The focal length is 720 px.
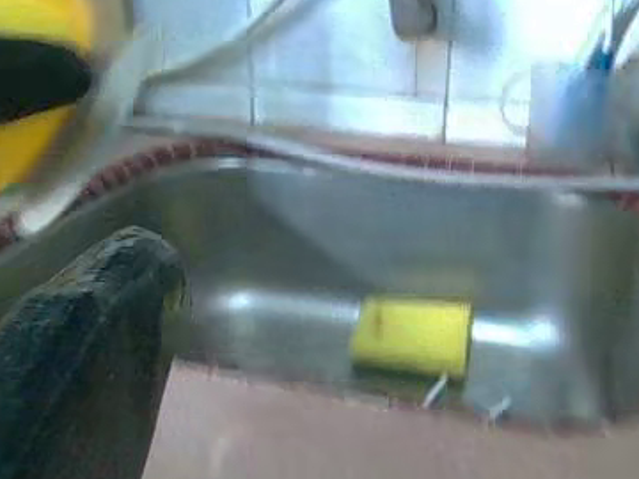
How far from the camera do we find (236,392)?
29.7cm

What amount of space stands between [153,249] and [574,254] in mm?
501

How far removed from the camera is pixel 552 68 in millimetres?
566

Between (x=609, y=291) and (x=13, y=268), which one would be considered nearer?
(x=13, y=268)

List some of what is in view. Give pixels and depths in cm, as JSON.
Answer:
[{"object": "sponge", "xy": [410, 337], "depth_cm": 58.8}]

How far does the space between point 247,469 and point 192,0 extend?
53.8 centimetres

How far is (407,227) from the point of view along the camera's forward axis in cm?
60.3

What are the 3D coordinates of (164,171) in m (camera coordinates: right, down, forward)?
(-0.130, -0.058, 0.612)

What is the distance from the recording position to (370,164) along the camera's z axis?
0.599 metres

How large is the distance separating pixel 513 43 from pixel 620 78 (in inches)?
4.29

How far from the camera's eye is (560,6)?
1.914 ft

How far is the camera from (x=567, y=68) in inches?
21.76

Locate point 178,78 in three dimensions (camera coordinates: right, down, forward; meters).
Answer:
(-0.139, -0.160, 0.719)

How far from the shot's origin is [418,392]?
56.3 cm

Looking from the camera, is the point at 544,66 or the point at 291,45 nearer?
the point at 544,66

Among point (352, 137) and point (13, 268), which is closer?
point (13, 268)

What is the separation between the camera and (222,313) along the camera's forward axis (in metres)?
0.654

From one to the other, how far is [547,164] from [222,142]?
0.934 feet
